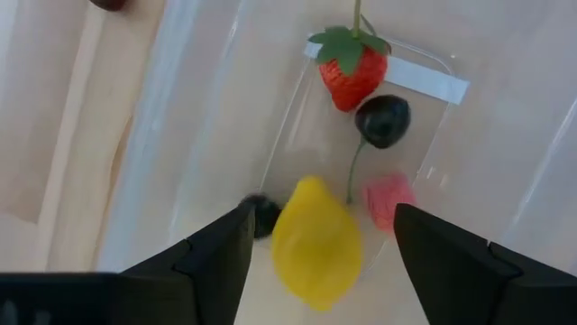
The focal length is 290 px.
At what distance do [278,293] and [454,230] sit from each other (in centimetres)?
12.5

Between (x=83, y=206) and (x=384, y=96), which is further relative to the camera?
(x=83, y=206)

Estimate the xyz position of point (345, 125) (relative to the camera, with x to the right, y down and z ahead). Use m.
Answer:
(0.029, -0.022, 0.156)

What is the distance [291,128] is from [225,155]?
0.135 feet

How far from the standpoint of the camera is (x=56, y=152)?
17.9cm

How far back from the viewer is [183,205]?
6.91 inches

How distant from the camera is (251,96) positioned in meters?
0.162

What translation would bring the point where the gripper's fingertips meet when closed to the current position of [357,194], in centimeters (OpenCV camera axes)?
(2.6, -0.3, 5.0)

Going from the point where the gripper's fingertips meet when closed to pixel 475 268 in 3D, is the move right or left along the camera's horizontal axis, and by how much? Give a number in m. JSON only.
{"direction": "right", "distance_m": 0.030}

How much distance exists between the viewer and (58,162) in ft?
0.589

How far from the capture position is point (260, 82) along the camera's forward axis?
0.526 feet

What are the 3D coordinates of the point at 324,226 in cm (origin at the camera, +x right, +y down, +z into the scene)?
(1.5, 2.8, 13.5)

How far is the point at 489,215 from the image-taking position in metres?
0.149

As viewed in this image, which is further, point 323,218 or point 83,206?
point 83,206

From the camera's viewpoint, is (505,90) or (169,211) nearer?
(505,90)

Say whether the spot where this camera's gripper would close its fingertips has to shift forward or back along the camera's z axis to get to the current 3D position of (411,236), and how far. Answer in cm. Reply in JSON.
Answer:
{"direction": "back", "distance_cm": 1.9}

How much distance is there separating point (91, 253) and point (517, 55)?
0.265 metres

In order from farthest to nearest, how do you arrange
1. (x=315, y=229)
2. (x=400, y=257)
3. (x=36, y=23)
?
(x=36, y=23)
(x=315, y=229)
(x=400, y=257)

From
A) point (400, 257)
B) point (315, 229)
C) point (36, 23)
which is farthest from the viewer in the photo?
point (36, 23)

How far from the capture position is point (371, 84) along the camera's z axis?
0.450 ft

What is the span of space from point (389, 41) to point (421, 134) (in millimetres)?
51

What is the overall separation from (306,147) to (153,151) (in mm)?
91

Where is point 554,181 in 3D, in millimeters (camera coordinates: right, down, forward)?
(131, 8, 144)

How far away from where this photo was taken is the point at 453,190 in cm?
15.2

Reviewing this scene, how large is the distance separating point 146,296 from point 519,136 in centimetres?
17.3

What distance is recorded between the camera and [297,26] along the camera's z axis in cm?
15.4

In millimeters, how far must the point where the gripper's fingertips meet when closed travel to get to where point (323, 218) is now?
27
